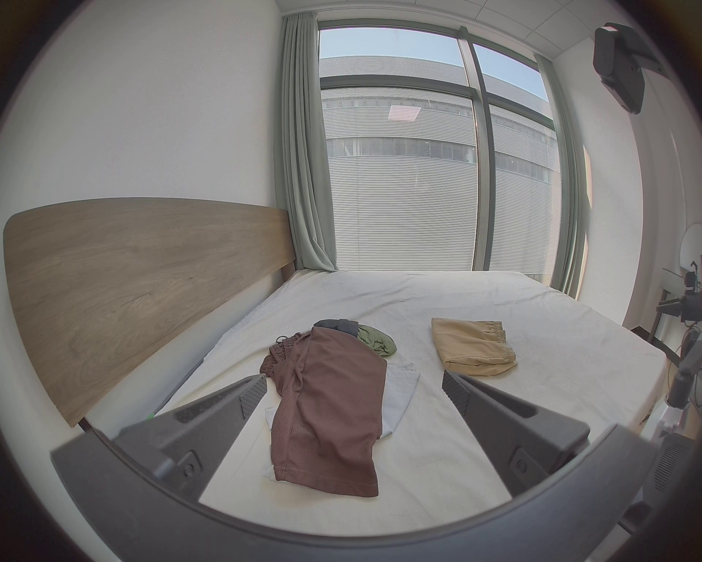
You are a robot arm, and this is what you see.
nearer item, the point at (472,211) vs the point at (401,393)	The point at (401,393).
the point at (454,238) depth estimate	4.9 feet.
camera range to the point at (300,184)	4.0 feet.
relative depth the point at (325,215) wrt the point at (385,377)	3.0 feet.
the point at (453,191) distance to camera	4.6 feet.
